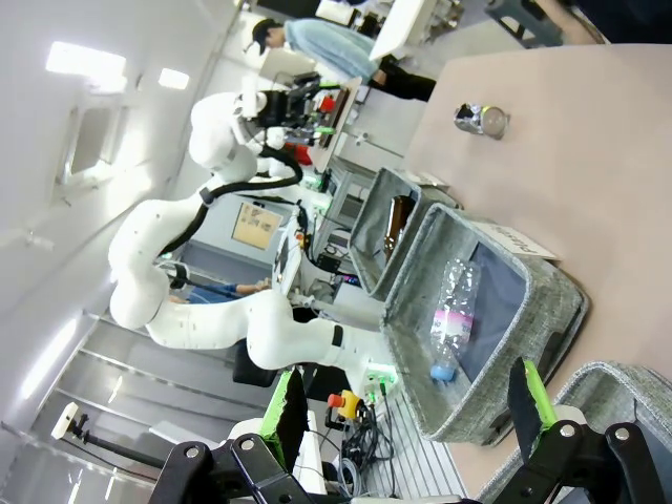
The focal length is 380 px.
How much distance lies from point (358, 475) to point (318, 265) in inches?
63.91

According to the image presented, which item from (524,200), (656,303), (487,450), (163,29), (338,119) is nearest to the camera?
(656,303)

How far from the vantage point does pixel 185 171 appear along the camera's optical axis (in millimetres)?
5200

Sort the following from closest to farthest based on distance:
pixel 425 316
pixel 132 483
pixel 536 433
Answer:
pixel 536 433, pixel 425 316, pixel 132 483

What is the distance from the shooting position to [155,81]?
3.246 meters

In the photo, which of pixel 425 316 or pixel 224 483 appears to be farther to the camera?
pixel 425 316

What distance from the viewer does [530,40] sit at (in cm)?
159.8

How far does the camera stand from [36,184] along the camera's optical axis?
1.929m

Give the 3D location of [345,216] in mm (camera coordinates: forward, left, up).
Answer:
(2279, -93, 280)

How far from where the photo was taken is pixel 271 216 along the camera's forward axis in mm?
3129

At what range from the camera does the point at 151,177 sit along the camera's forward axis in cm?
422.4

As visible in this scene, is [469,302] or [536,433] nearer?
[536,433]

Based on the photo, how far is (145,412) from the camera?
288.8 centimetres

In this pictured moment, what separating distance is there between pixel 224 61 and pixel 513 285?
18.429 feet

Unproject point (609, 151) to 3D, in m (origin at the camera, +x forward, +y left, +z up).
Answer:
(0.337, -0.314, 0.126)

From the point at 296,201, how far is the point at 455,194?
165.8 cm

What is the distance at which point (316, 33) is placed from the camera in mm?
2019

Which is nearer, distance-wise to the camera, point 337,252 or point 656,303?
point 656,303

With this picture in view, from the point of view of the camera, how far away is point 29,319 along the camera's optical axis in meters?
2.245

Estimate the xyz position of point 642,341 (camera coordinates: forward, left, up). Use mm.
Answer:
(255, -277, -69)

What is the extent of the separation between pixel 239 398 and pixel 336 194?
7.407ft

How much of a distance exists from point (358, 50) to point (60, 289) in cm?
292.2

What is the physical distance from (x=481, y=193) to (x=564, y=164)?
0.173 m
